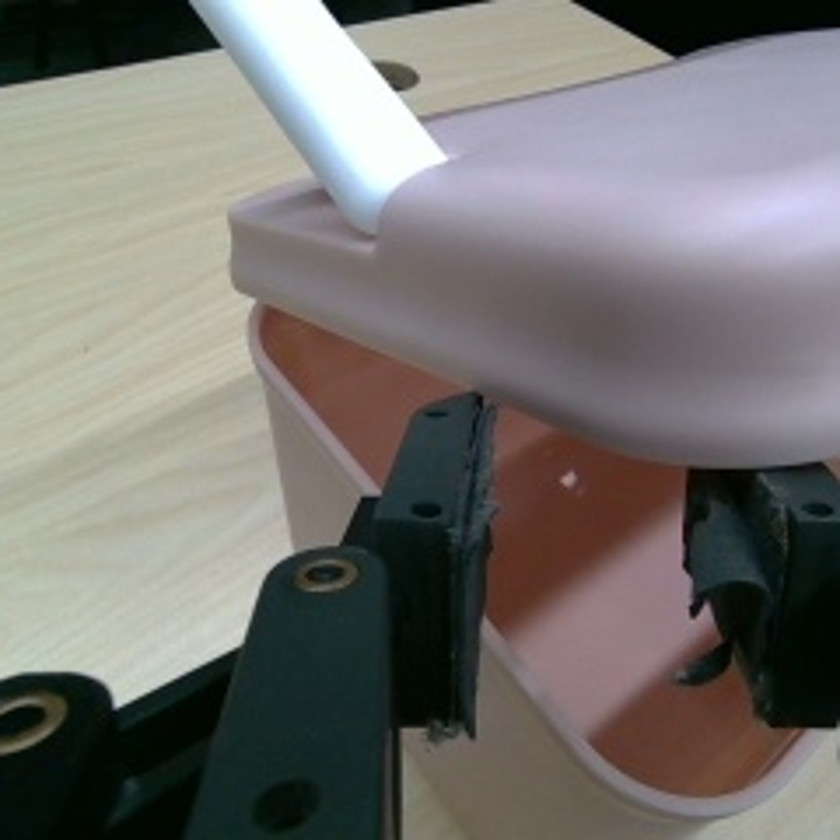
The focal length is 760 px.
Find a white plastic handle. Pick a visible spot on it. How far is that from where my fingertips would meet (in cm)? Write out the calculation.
Where the fingertips would meet: pixel (589, 470), depth ≈ 11.4 cm
White plastic handle: pixel (362, 141), depth ≈ 11.8 cm
Ahead = object depth - fingertip depth = 11.8 - 11.4 = 0.4 cm
Right of the fingertips ≈ -3.5 cm
Down from the fingertips ≈ -5.1 cm
Straight-line distance = √(ahead² + right² + down²) = √(0.4² + (-3.5)² + (-5.1)²) = 6.2 cm
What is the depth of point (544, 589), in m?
0.291
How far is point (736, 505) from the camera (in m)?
0.089
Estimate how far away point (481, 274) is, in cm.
9.5
